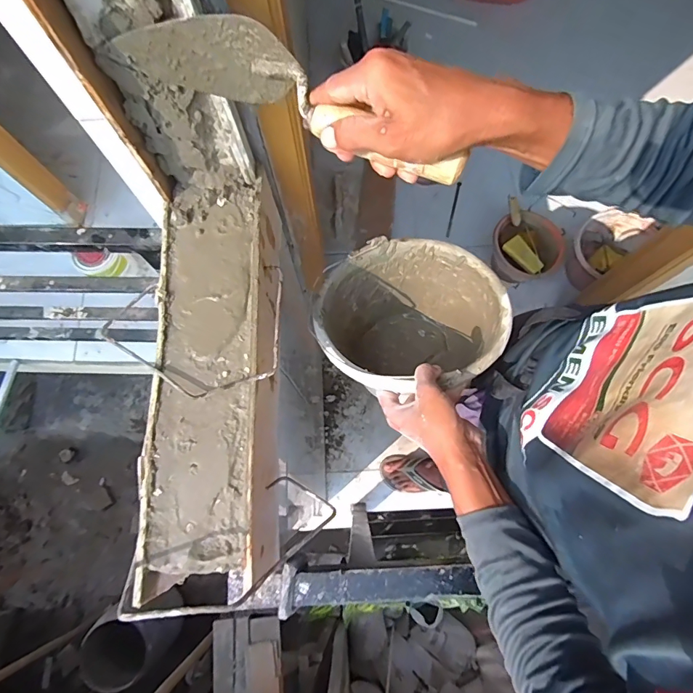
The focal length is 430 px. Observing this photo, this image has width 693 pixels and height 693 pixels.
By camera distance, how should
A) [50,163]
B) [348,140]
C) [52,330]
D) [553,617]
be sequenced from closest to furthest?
[348,140] < [553,617] < [52,330] < [50,163]

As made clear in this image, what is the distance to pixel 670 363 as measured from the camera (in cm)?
25.5

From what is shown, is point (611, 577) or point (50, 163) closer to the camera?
point (611, 577)

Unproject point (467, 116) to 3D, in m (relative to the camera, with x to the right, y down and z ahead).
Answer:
(0.084, -0.160, 0.298)

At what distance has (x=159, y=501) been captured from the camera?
0.427 m

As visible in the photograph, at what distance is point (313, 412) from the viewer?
1.459 meters

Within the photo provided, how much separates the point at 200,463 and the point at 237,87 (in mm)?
362

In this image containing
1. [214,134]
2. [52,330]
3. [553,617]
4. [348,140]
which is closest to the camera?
[348,140]

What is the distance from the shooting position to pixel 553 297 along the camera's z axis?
5.155ft

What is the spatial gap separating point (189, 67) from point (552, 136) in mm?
305

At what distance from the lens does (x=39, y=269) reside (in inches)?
57.45

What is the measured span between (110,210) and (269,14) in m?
1.775

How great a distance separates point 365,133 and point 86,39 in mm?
249

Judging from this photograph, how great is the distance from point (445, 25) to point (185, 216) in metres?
2.070

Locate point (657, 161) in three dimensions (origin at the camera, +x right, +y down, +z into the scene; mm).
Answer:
(233, -138, 321)

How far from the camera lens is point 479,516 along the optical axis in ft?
1.341

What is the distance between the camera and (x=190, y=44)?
1.142 feet

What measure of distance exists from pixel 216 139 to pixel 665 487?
49.8cm

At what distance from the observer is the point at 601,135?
31.4cm

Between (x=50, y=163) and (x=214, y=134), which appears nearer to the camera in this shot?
(x=214, y=134)

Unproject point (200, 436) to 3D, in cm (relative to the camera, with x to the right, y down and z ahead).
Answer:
(-15.1, 9.4, 44.6)

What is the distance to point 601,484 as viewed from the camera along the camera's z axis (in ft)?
0.829

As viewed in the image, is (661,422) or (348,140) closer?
(661,422)
